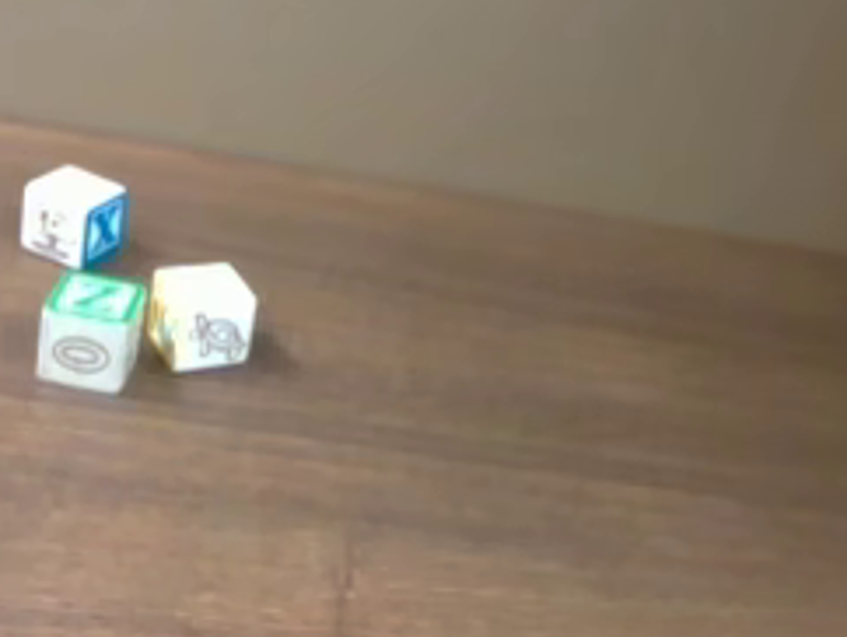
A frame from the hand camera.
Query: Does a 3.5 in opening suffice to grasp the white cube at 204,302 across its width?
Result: Yep
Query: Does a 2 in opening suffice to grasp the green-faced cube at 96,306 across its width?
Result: Yep
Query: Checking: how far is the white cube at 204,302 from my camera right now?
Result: About 42.8 cm from the camera.
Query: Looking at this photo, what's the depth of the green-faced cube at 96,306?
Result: It's about 40.3 cm away.
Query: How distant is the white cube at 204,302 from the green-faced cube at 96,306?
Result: I'd say 4.0 cm.
